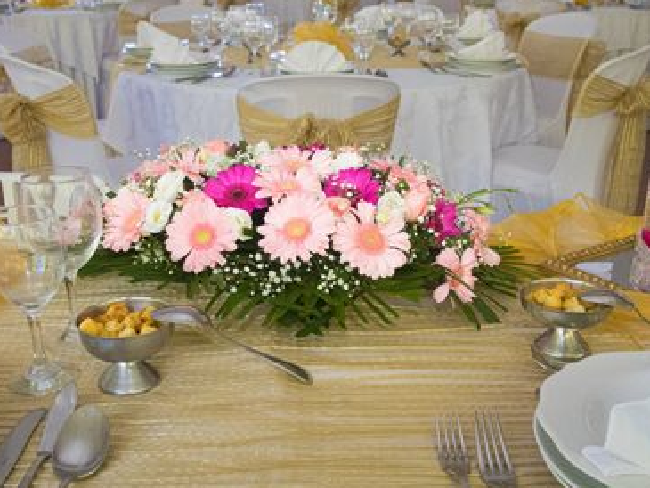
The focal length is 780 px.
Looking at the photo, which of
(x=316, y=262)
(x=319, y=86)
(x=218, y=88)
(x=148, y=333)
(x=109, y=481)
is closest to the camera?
(x=109, y=481)

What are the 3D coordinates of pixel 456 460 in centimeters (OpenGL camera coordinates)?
(13, -21, -77)

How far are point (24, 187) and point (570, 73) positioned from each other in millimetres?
3357

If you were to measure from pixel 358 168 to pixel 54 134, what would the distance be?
193cm

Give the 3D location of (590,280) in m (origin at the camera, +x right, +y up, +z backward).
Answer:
(0.41, -0.06, -1.22)

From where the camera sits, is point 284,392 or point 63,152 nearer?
point 284,392

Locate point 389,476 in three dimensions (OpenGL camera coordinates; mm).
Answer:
(62, -225, -752)

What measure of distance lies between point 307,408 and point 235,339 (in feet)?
0.65

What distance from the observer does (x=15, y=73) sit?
2698mm

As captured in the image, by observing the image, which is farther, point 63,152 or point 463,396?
point 63,152

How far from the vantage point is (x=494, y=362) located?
0.98m

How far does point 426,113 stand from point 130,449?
7.66 feet

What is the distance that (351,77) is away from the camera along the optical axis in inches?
94.8

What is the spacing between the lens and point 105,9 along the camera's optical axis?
5.66 meters

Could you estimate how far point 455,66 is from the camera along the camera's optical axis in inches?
125

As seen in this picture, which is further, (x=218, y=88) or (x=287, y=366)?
(x=218, y=88)

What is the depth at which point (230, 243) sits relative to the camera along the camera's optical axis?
1.03 meters

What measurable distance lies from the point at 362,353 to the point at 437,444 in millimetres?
224

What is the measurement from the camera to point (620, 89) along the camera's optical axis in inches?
110

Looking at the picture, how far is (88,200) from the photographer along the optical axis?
0.96 m

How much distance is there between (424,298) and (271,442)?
43cm

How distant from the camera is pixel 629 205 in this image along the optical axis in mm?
3088

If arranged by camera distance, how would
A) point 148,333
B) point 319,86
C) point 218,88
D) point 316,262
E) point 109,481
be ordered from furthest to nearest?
point 218,88 → point 319,86 → point 316,262 → point 148,333 → point 109,481
